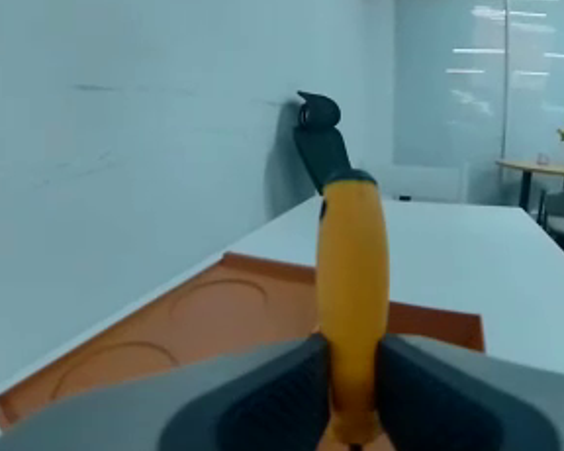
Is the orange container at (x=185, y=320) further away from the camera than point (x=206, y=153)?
no

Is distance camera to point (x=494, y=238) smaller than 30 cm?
no

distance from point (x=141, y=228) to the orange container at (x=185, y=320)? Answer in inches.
~20 in

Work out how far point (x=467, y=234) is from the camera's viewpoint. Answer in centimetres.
~50 cm

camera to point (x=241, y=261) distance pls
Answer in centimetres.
~31 cm

